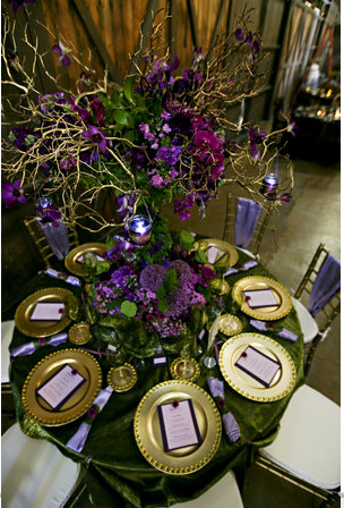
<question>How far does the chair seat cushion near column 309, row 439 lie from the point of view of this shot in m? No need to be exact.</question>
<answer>That's 1.4 m.</answer>
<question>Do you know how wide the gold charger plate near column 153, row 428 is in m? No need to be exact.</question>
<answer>About 0.3 m.</answer>
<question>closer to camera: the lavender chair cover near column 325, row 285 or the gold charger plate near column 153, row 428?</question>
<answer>The gold charger plate, by the look of it.</answer>
